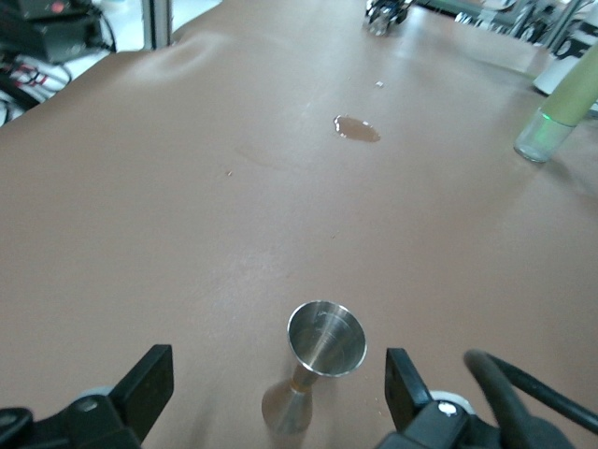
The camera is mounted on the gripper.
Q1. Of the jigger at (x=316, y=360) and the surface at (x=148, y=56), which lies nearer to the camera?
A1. the jigger at (x=316, y=360)

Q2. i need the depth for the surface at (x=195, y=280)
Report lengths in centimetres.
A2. 35 cm

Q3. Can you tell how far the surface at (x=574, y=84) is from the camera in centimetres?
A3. 63 cm

